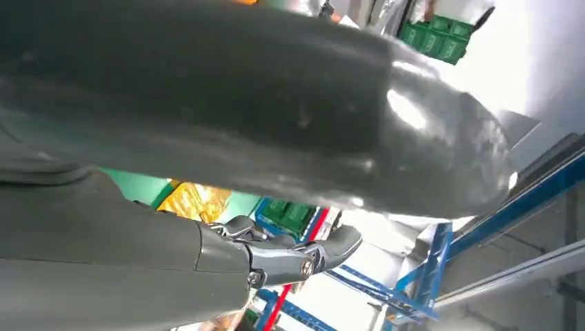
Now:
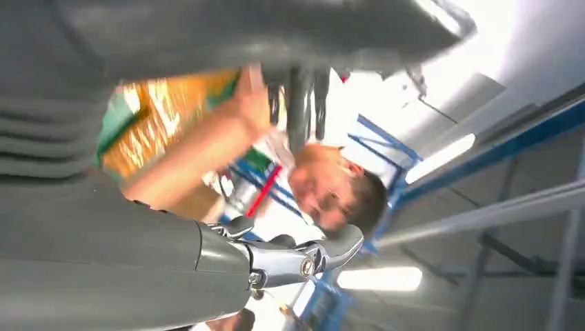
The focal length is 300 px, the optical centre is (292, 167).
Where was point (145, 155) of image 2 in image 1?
hidden
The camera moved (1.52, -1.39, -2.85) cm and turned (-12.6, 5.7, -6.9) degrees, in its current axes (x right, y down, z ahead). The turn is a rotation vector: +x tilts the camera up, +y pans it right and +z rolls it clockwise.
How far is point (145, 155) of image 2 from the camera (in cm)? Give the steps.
Same point in image 1: hidden, so can't triangulate
Depth ≈ 59.4 cm
